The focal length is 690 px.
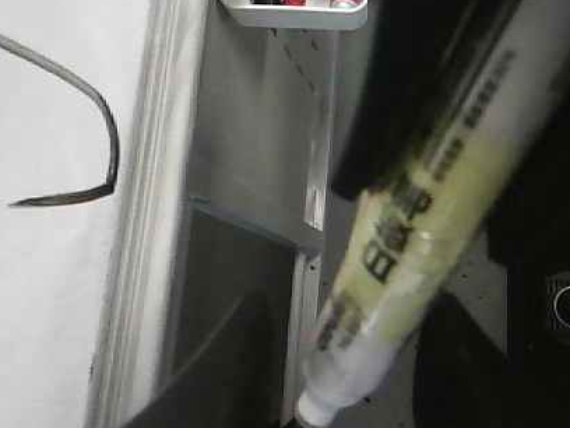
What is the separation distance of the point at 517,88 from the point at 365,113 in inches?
0.85

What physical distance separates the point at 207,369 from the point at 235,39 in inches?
14.01

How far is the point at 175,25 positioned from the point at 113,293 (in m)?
0.088

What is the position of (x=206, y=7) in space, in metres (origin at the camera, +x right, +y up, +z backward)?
(-0.027, 0.071, -0.235)

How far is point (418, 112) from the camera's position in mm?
88

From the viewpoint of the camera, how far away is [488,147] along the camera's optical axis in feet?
0.285

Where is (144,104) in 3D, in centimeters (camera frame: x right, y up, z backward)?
(-4.5, 3.6, -22.6)

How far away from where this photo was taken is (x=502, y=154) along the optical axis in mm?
87

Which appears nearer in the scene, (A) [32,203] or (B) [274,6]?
(A) [32,203]

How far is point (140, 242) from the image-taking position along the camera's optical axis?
8.71 inches

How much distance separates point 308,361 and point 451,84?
69 mm

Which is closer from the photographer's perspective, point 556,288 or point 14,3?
point 14,3

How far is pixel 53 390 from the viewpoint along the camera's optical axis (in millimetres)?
208

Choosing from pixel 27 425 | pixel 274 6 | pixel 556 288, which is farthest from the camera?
pixel 556 288

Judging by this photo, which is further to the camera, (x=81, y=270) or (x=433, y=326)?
(x=81, y=270)

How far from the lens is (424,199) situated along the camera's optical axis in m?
0.095

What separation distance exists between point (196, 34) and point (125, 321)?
9.5cm

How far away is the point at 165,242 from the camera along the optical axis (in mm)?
223

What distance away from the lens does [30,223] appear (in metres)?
0.207

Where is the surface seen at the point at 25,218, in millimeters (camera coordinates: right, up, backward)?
(-73, -1, -206)

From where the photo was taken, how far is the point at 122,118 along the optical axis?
0.222 metres

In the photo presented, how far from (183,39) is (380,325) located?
148 mm

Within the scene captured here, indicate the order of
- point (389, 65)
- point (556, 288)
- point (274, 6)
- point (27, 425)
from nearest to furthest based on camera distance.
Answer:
point (389, 65)
point (27, 425)
point (274, 6)
point (556, 288)
